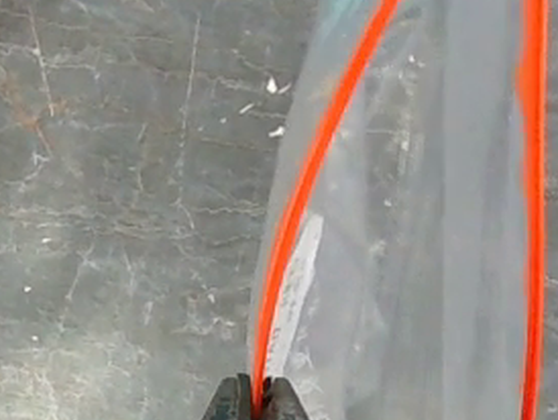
### depth of pixel (229, 1)
Use inches.
16.8 inches

### Depth of pixel (157, 382) from the viewer? Use inches.
15.7 inches

### How far into the scene is pixel (172, 404), counting from the camera? Use inches.
15.6 inches

### Pixel (15, 176) closer than 9.4 inches to the lens? Reply YES or NO.
NO

### distance pixel (137, 217) and pixel (7, 211)
Use inches.
2.7 inches

### Estimate the camera's range to pixel (479, 35). Use inches.
16.3 inches

### Distance of pixel (137, 217) from the lens? Use inches.
16.2 inches

